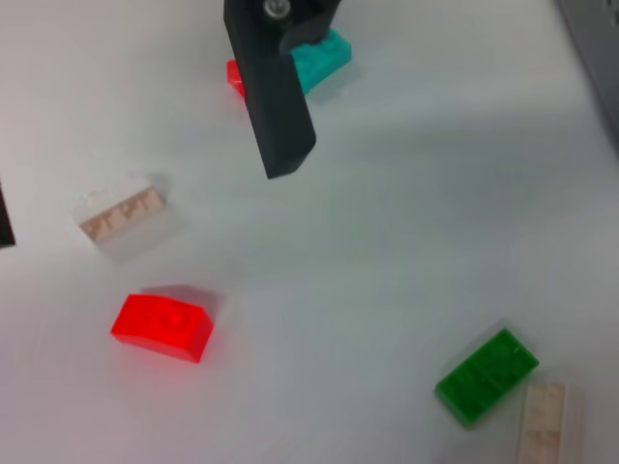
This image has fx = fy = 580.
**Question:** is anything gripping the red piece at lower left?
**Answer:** No, it's sitting on the surface with nothing holding it.

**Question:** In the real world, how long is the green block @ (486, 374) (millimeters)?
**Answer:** 33 mm

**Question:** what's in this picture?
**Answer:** Several small toy-like blocks in red, green, teal and pale beige are scattered on a whitish surface, with dark gripper-like parts at the edges of the view.

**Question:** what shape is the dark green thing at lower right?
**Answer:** It's a rectangular block.

